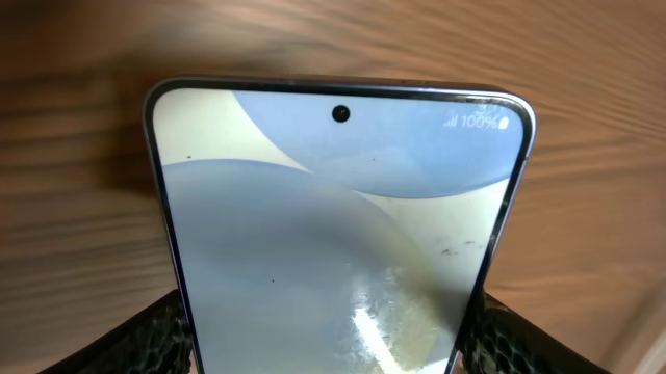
[request] Are my fingertips within 2 cm of the phone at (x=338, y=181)? Answer yes or no.
[reply] no
